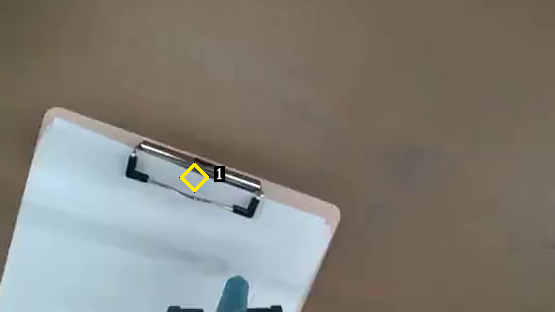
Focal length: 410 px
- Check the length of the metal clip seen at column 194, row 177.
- Approximately 98 mm.
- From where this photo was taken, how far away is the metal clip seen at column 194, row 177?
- Roughly 288 mm from the viewpoint.
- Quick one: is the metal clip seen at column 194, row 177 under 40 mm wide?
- Yes.
